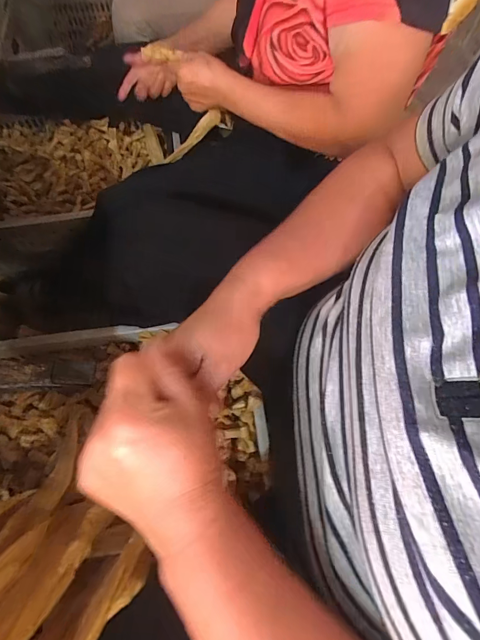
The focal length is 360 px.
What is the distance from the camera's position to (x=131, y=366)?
9.41 inches

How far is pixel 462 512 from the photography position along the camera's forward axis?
0.138 metres

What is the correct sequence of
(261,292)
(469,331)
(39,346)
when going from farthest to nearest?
(39,346) → (261,292) → (469,331)

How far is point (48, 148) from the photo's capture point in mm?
801

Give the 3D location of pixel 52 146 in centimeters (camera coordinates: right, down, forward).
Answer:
(-44.7, -41.4, 79.7)

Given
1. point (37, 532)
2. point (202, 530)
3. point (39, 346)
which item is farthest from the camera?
point (39, 346)

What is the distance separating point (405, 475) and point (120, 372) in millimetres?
169

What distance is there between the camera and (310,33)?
1.417ft

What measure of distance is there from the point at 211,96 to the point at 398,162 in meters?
0.344

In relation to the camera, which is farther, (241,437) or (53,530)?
(241,437)

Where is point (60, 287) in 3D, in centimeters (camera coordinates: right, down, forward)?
(-43.4, -8.1, 84.2)

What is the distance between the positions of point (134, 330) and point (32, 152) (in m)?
0.573

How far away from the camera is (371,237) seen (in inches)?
12.54

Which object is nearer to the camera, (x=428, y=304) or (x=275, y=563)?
(x=428, y=304)

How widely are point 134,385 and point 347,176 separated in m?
0.265

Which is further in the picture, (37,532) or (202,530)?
(37,532)

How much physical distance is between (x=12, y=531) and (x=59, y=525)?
9.5 centimetres

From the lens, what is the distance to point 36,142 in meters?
0.846

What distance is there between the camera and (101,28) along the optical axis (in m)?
1.085

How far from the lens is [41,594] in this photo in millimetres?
348

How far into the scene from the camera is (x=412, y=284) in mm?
181

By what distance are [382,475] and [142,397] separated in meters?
0.138

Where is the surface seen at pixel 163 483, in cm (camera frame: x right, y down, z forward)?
(-4.7, 9.7, 22.5)
